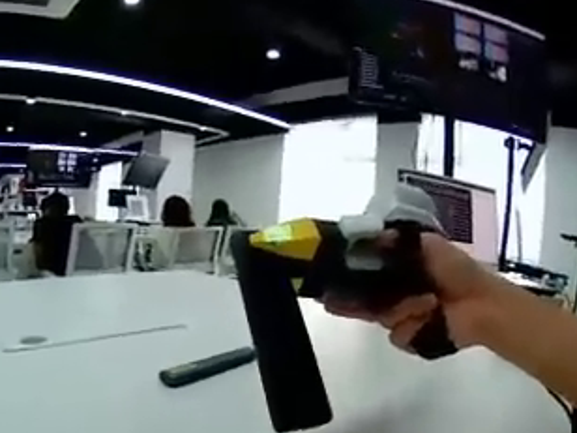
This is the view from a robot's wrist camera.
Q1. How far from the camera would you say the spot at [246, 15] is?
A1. approx. 10.7 ft

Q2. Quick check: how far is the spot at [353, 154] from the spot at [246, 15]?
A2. approx. 8.4 ft

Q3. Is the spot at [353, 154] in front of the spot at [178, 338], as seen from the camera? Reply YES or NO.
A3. NO

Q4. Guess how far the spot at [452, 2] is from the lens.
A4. approx. 3.0 ft

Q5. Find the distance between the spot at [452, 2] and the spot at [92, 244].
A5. approx. 7.4 ft

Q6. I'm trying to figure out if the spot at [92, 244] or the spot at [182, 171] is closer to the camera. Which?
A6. the spot at [92, 244]

